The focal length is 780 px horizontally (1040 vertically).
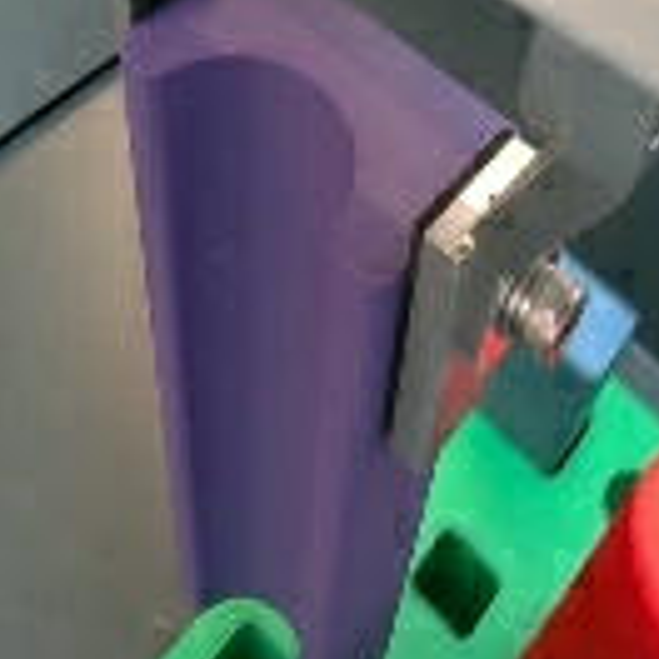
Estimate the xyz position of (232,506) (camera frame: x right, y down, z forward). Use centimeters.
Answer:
(-2.6, 3.6, 20.6)

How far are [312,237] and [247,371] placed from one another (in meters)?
0.039

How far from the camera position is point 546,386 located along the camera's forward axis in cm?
30.6

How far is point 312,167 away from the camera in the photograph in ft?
0.455

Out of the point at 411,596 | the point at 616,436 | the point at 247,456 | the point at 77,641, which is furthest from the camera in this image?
the point at 616,436

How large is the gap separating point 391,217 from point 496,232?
0.015m

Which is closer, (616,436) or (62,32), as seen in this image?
(616,436)

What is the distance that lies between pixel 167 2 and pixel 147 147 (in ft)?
0.064

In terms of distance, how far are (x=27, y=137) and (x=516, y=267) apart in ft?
1.343

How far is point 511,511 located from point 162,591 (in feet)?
0.497

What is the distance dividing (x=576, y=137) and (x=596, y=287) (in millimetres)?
223

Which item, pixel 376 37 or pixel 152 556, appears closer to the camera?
pixel 376 37

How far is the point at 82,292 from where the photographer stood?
1.335ft

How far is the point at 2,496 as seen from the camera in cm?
34.7

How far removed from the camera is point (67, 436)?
36.5 cm

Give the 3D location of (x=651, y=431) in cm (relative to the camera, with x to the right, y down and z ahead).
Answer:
(13.8, 3.4, 34.5)

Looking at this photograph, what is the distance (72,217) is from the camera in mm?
430

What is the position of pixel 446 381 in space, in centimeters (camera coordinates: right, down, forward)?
(1.7, 0.6, 11.9)

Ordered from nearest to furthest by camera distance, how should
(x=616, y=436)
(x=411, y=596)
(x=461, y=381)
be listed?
(x=461, y=381), (x=411, y=596), (x=616, y=436)

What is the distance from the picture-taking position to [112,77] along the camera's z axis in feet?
1.598

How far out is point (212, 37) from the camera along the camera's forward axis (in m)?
0.136

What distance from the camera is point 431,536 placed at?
0.308 m

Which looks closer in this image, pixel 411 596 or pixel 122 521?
pixel 411 596
